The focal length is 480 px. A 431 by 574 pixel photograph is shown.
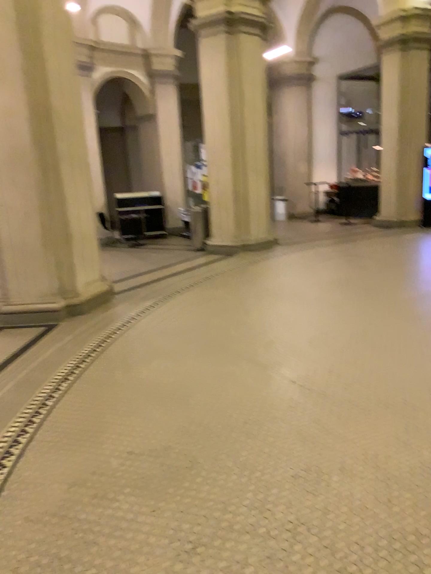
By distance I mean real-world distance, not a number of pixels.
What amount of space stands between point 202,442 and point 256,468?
15.9 inches

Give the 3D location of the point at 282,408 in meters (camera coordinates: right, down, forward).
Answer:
(0.44, 0.82, 3.06)

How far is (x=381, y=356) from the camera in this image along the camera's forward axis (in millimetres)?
3775

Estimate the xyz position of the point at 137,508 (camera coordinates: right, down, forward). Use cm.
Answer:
(-36, 107, 222)

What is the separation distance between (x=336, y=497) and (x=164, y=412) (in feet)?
4.19

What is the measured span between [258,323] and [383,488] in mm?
2438

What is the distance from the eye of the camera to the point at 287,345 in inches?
161

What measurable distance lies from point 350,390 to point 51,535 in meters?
2.04

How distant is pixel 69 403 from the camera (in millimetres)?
3314

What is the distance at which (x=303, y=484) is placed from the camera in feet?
7.62

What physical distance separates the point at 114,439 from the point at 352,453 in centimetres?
136

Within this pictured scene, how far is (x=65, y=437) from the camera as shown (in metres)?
2.88

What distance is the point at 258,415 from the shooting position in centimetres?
300

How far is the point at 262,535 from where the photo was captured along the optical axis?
2.04m

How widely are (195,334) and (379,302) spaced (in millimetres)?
1932

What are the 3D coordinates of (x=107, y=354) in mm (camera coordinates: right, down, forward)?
(-930, 641, 4148)

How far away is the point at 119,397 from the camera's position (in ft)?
11.0

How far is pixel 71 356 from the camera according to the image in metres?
4.16
